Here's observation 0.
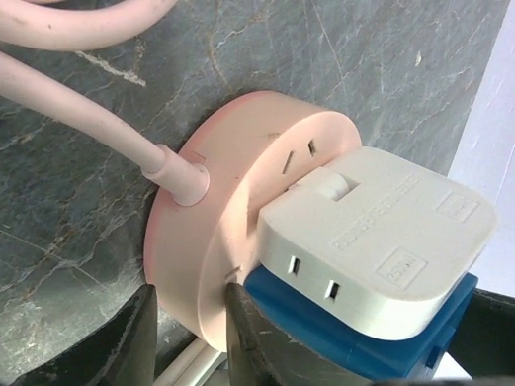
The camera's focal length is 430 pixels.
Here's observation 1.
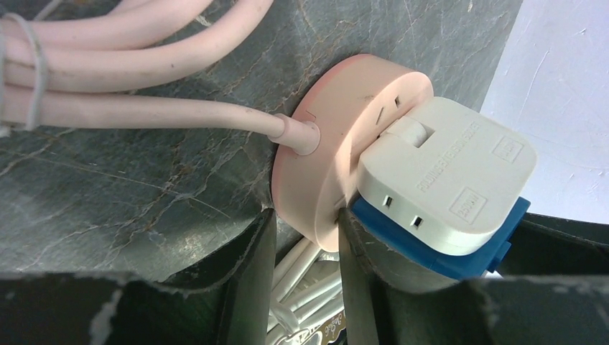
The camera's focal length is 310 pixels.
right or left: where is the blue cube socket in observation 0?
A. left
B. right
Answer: B
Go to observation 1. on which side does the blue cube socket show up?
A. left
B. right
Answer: B
